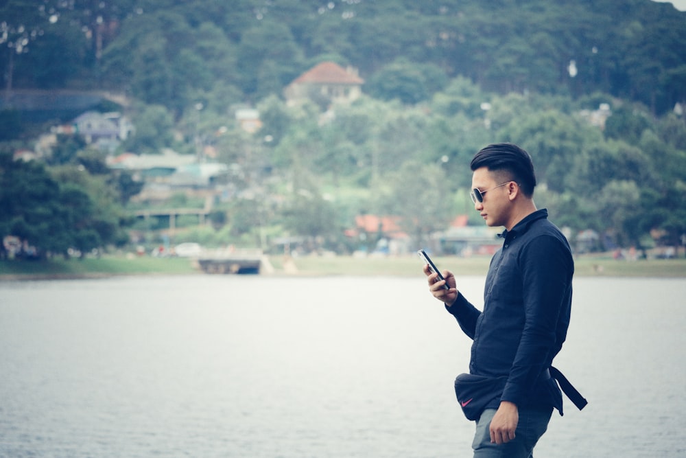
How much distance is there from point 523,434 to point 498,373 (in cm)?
31

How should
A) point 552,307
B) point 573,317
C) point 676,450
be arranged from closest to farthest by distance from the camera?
point 552,307, point 676,450, point 573,317

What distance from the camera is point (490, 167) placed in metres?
5.62

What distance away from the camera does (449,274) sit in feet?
18.7

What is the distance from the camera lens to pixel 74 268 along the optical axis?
74.8 meters

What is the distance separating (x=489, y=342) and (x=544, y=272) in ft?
1.64

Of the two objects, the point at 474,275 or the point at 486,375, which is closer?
the point at 486,375

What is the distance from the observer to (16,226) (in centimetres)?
6981

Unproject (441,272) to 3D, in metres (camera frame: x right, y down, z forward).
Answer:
(0.49, 0.21, 5.78)

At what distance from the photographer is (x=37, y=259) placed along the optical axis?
243 feet

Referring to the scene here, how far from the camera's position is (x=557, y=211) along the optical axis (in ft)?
256

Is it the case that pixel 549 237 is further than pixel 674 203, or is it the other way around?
pixel 674 203

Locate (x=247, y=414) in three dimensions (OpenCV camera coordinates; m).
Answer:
(-1.75, 3.42, 21.50)

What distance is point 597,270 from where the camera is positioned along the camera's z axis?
7531 cm

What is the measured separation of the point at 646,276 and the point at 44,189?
128 ft

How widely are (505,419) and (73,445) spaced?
44.0ft

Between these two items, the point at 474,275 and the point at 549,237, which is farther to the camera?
the point at 474,275

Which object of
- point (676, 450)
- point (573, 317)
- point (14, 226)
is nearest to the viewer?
point (676, 450)

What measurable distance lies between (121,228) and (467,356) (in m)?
43.9

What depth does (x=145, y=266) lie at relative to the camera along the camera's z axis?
7900cm

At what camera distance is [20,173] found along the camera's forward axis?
250ft

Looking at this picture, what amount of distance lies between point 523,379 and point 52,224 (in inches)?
2661

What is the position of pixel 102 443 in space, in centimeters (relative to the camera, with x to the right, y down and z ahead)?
(-365, 326, 1769)
